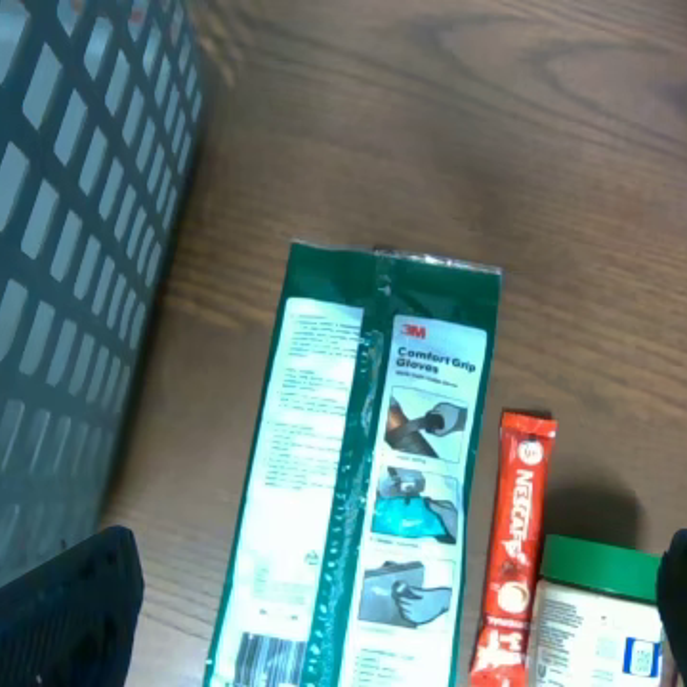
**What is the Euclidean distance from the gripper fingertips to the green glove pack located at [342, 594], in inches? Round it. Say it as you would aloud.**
Eleven inches

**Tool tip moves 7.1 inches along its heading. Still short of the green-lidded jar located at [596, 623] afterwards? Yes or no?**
No

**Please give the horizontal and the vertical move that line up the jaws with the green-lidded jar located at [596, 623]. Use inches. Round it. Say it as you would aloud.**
Right four inches, down seven inches

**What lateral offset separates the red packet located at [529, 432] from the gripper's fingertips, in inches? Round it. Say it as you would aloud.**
Right three inches

